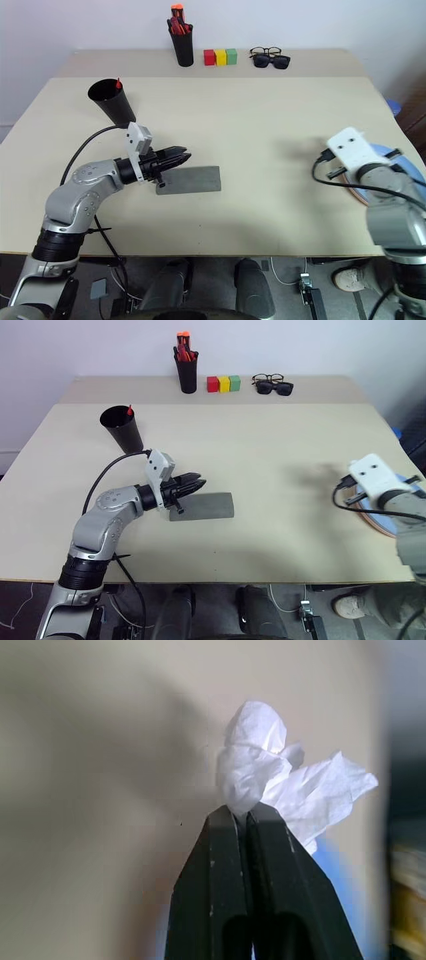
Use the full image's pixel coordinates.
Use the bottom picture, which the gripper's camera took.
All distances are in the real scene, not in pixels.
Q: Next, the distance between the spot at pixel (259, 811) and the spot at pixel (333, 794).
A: 4.7 cm
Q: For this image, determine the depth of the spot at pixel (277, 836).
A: 7.2 cm
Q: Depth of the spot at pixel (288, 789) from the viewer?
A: 10.7 cm
